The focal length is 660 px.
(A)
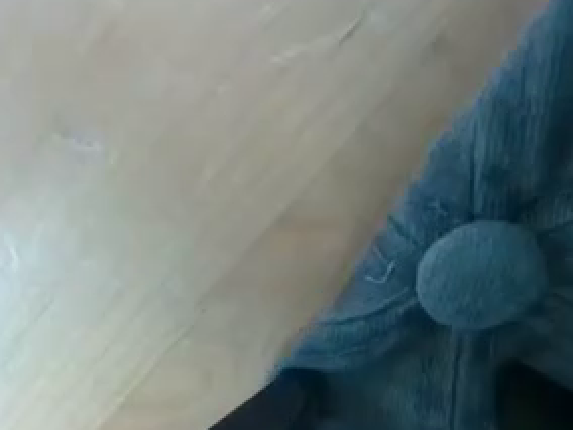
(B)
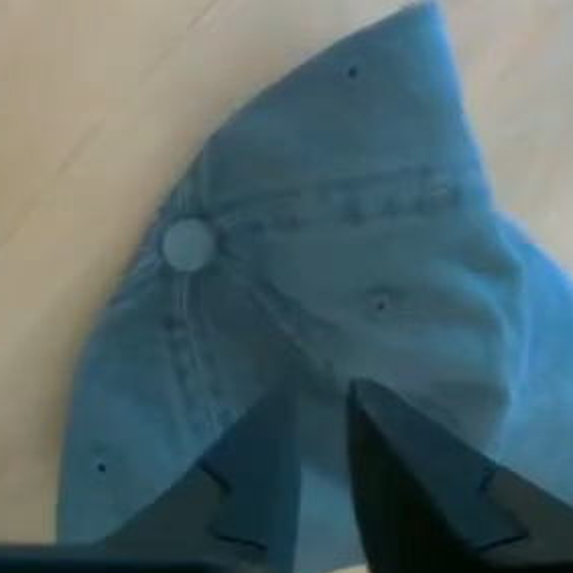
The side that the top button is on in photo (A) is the right.
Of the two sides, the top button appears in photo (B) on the left.
